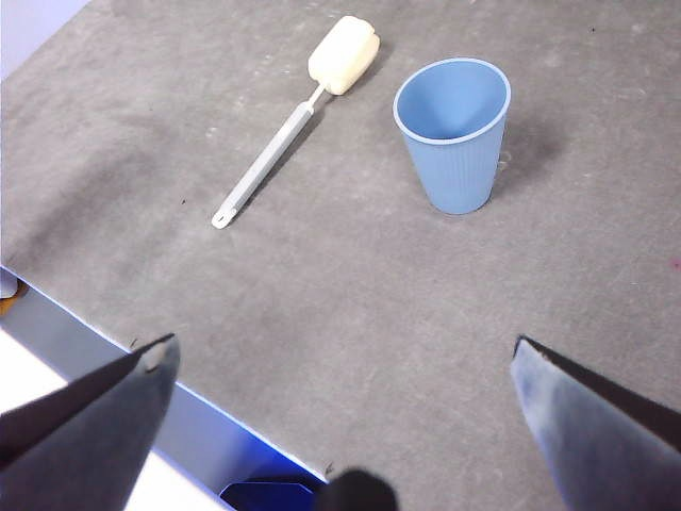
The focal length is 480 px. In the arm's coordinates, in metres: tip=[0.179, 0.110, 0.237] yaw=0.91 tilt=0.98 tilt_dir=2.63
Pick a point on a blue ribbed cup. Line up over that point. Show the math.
Blue ribbed cup: at (450, 106)
Where the gripper would land: (419, 483)
Offset right in the image ≈ 0.052 m
Offset up in the image ≈ 0.264 m
Image right, in the arm's axes = (cos(yaw), sin(yaw)) = (cos(0.91), sin(0.91)) = (0.614, 0.790)
Image up, in the arm's axes = (-sin(yaw), cos(yaw)) = (-0.790, 0.614)
Move = offset right · image right + offset up · image up = 0.052 · (0.614, 0.790) + 0.264 · (-0.790, 0.614) = (-0.177, 0.203) m
Target = tip + move = (0.179, 0.110) + (-0.177, 0.203) = (0.002, 0.313) m
Distance to move = √((-0.177)² + 0.203²) = 0.269 m
Lined up before moving (within 0.02 m)? 0.269 ≥ 0.02, so no
